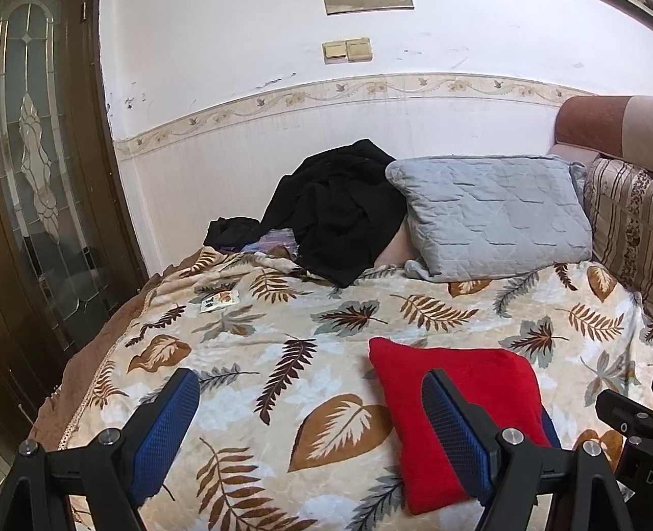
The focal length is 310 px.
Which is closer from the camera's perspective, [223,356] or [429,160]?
[223,356]

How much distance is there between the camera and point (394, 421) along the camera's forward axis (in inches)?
13.36

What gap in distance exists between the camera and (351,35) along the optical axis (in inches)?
35.92

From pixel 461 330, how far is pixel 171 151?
1254mm

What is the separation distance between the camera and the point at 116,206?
1127mm

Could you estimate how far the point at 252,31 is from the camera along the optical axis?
93.4cm

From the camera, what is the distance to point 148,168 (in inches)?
46.95

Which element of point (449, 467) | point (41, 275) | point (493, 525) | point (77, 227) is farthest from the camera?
point (77, 227)

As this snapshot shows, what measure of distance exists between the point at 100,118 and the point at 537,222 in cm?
161.9

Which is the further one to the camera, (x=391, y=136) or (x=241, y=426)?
(x=391, y=136)

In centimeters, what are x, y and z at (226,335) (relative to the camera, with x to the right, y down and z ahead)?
(-20.6, 14.3, 61.3)

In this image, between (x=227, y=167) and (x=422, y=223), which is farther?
(x=227, y=167)

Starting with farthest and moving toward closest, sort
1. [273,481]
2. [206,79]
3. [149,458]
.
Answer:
[206,79], [273,481], [149,458]

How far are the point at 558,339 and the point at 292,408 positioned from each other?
20.19 inches

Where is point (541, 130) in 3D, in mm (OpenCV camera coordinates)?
(848, -543, 935)

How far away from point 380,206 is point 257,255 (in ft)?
1.25

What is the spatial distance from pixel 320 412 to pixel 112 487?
40.5 centimetres

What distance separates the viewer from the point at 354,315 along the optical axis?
0.65 m

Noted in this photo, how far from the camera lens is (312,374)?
496 mm

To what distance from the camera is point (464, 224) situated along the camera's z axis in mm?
720

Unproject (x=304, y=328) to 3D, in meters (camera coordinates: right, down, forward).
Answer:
(-0.044, 0.128, 0.625)

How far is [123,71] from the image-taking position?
39.50 inches

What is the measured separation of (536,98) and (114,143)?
5.743 ft
